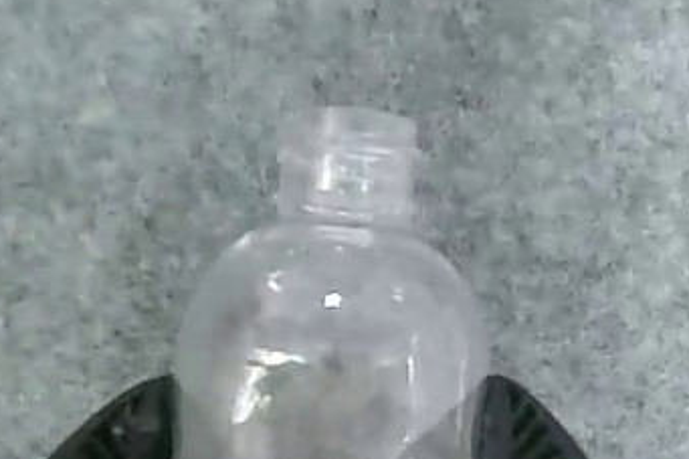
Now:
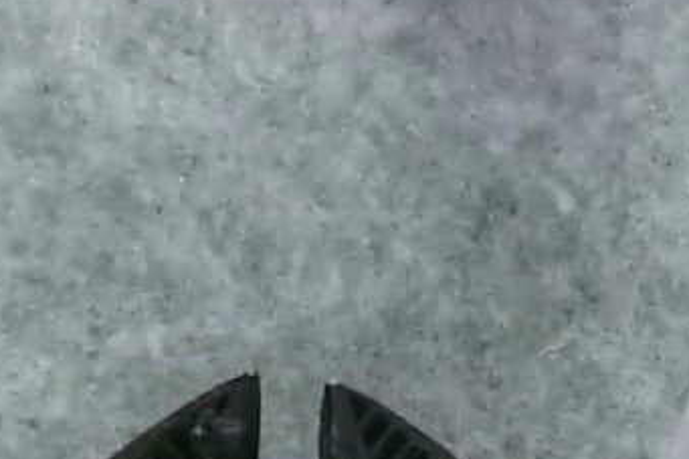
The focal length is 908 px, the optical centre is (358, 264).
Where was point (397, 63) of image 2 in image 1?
out of view
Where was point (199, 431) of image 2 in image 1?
on the gripper
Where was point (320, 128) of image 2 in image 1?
out of view
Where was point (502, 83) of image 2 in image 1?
out of view
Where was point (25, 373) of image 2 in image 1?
out of view
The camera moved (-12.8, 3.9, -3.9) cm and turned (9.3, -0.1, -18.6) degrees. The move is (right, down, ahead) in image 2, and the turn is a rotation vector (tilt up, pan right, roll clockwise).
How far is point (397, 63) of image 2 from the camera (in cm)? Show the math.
Match in image 1: out of view, so can't triangulate
Depth: about 15.1 cm
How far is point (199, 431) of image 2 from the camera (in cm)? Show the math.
Match in image 1: it moves with the camera, so can't triangulate
Depth: about 11.5 cm
